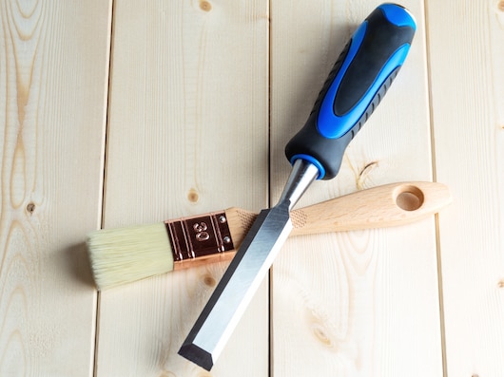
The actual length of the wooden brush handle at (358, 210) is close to 14 centimetres.
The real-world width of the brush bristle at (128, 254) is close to 3 centimetres.
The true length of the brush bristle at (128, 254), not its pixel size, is 5 centimetres.
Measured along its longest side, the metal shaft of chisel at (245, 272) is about 14 centimetres.
